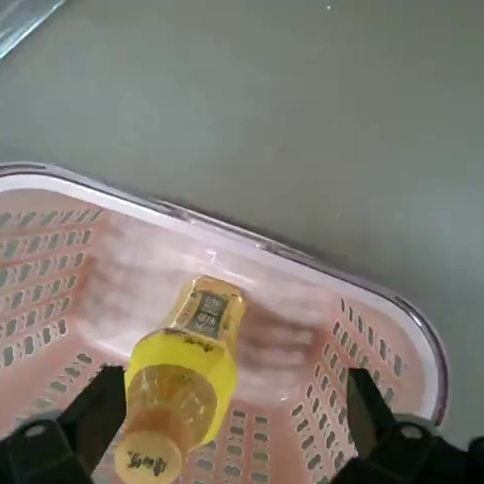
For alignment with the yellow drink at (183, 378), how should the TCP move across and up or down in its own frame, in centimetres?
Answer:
Left 3.1cm, down 2.2cm
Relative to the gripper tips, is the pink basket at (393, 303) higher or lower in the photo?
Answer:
Higher
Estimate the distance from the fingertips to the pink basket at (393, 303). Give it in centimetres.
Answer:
About 10.0cm
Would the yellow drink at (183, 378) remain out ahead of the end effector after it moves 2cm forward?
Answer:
Yes
